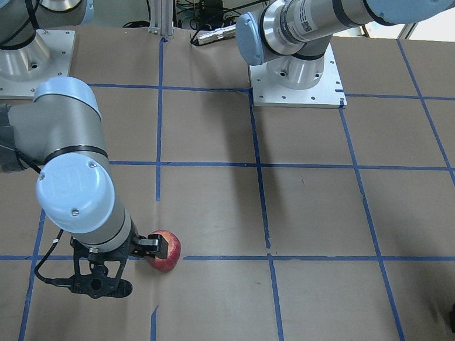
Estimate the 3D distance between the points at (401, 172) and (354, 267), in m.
0.295
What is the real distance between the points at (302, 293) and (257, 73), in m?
0.607
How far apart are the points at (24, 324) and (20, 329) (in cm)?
1.1
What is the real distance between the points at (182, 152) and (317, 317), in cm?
47.7
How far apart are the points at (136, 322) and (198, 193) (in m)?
0.318
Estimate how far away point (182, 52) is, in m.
1.161
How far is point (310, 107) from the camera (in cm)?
108.3
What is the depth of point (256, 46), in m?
0.899
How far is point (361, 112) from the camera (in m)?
1.087
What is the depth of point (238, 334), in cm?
78.1
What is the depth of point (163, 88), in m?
1.093
